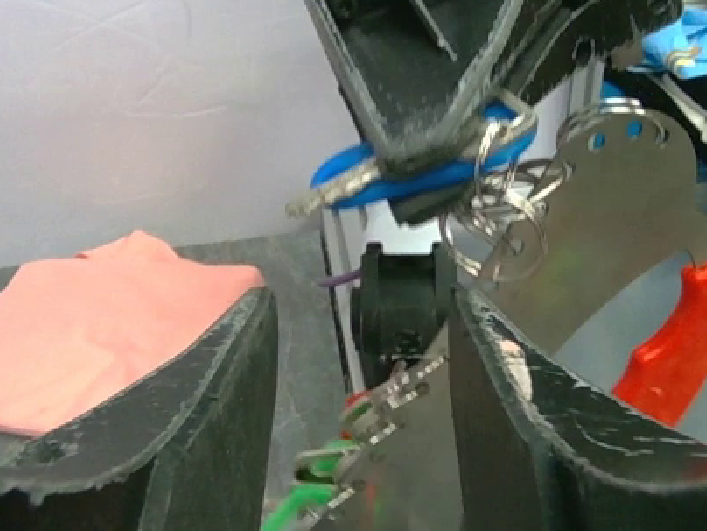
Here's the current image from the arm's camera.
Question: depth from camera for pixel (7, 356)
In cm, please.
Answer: ~66.6 cm

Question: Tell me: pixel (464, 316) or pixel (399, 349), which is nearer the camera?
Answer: Pixel (464, 316)

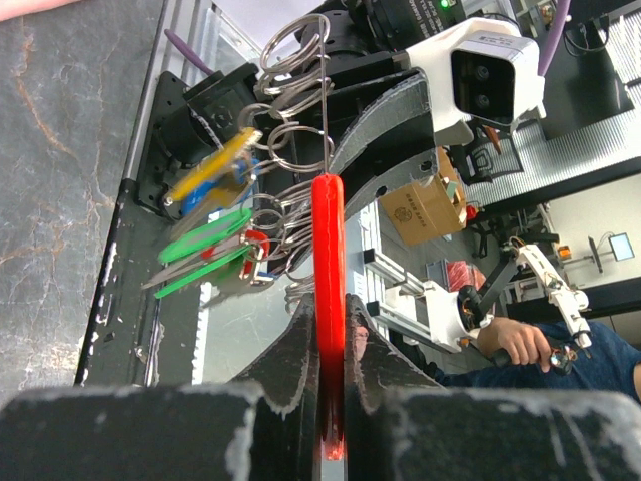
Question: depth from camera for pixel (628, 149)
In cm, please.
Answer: ~350.8 cm

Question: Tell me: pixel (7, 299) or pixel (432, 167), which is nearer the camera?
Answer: Pixel (432, 167)

